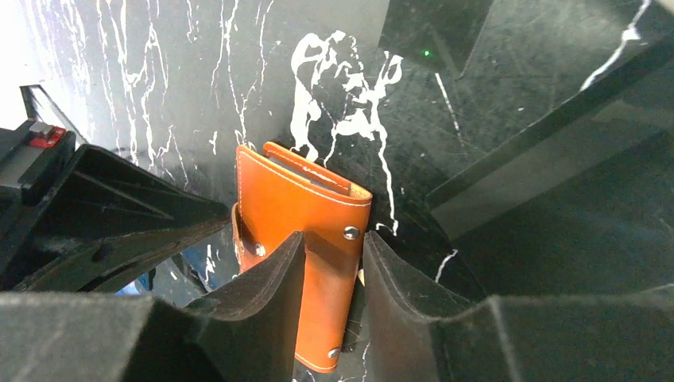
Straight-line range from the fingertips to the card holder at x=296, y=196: 2.4 cm.
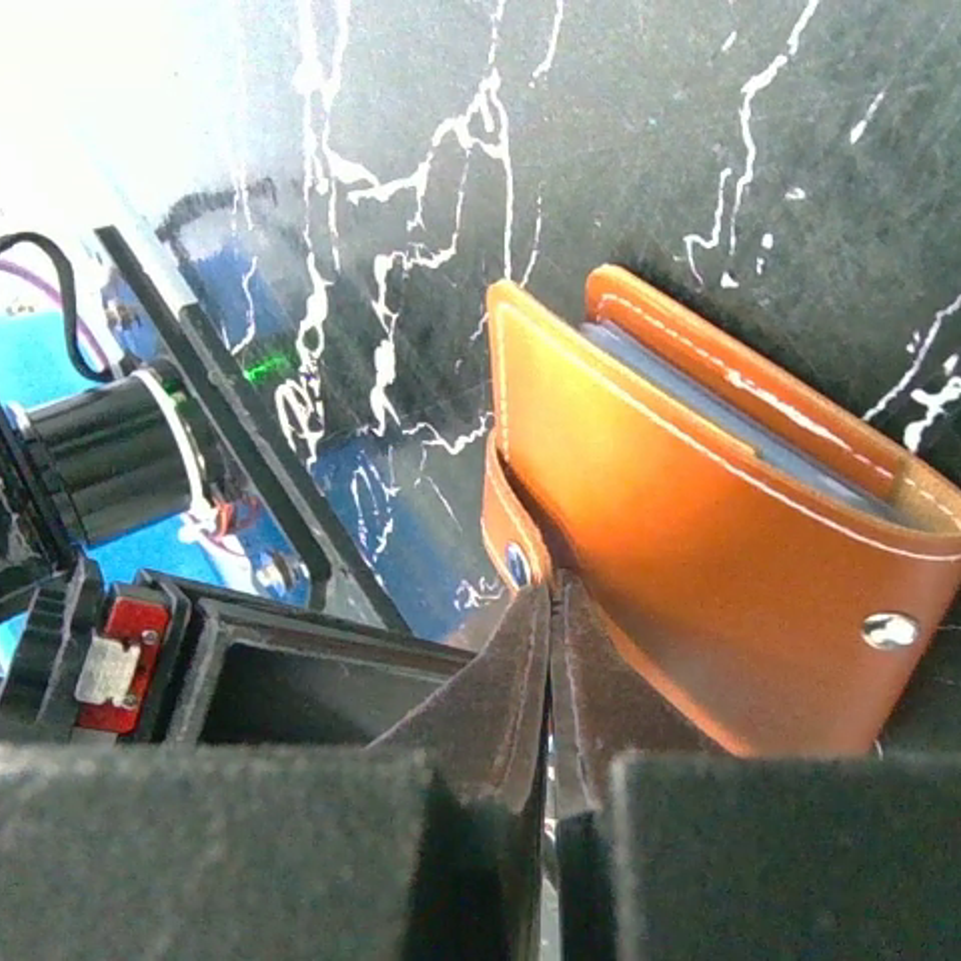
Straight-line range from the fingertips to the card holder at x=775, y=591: 4.7 cm.
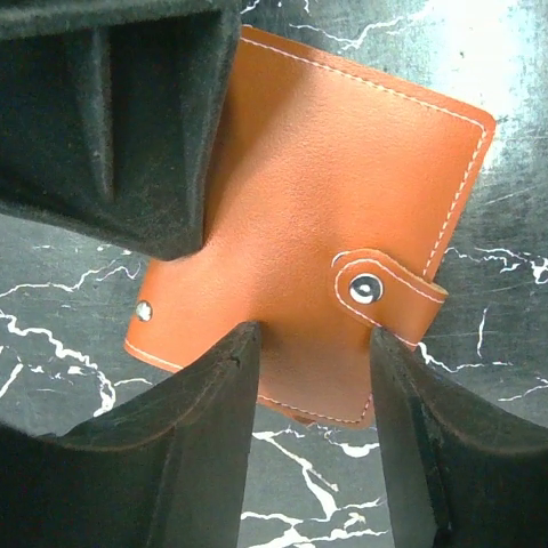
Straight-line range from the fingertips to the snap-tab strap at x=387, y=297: 2.6 cm.
